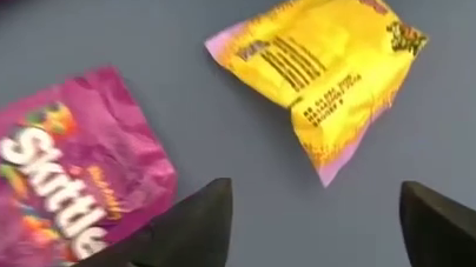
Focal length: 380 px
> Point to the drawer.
not in view
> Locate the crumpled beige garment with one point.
not in frame
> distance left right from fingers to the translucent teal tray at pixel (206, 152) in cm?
not in frame
> Is the yellow packet at pixel (323, 60) left or right of the gripper, and by how much in cm?
right by 0.4
